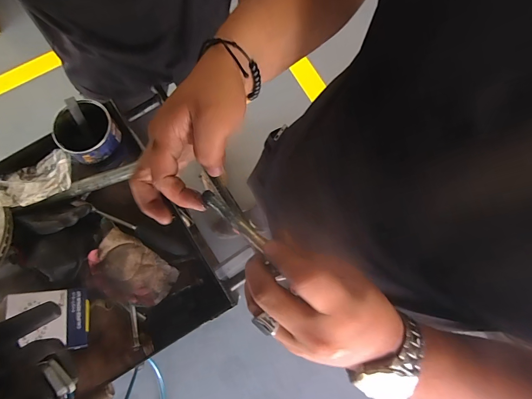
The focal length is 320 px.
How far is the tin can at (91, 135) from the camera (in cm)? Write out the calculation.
Edge pixels: (51, 133), (121, 133)
Actual size ≈ 12.5 cm
Size in pixels = 121 − 51 = 70 px
Depth = focal length × actual size ÷ size in pixels = 320 × 12.5 ÷ 70 = 57.1 cm
